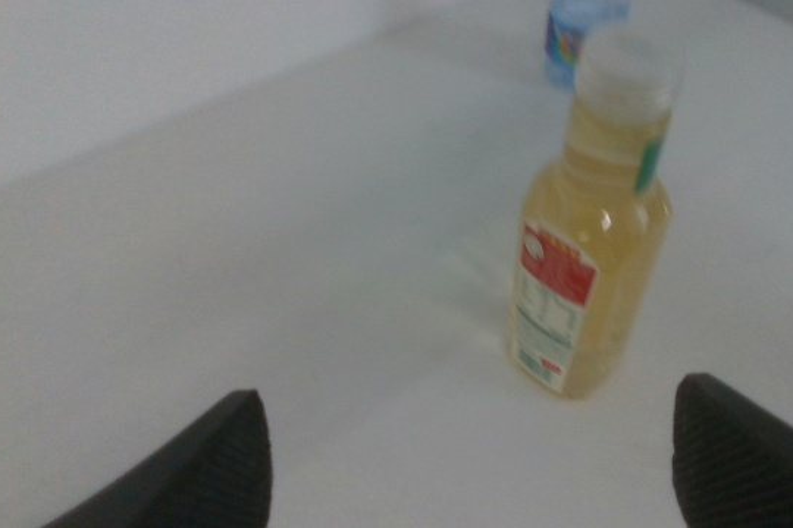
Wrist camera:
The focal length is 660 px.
(1) Looking at the image, is the bottle near (596, 206) situated on the gripper's left or right?
Solution: right
